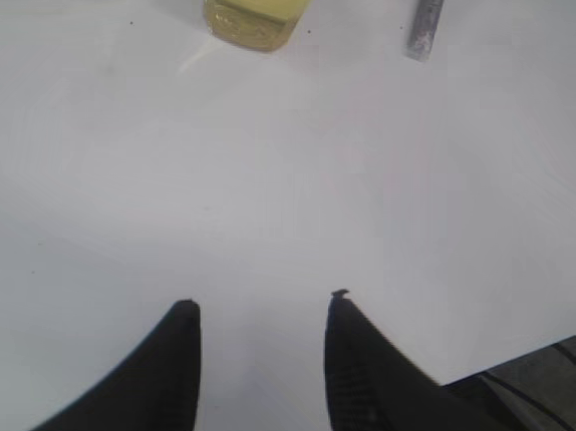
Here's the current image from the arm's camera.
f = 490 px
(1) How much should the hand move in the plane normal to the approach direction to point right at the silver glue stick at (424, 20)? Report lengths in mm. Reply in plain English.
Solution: To center the silver glue stick at (424, 20) on the tool axis, the gripper moves 112 mm to the right and 69 mm up.
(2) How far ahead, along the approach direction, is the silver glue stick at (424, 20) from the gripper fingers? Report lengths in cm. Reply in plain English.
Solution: In the gripper's forward direction, the gap from the tips to the silver glue stick at (424, 20) measures 26.3 cm.
